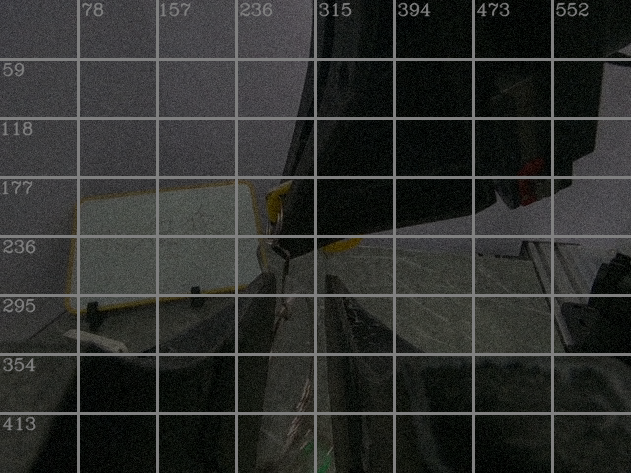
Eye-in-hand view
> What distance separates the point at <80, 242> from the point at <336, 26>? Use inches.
Approximately 25.4 in.
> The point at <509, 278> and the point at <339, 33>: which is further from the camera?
The more distant is the point at <509, 278>.
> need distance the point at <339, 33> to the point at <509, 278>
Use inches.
~24.3 in
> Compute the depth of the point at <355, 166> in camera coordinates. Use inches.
Roughly 4.7 in.
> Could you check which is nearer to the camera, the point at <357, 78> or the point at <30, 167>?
the point at <357, 78>
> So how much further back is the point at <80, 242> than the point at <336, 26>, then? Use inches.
It's 20.4 in deeper.
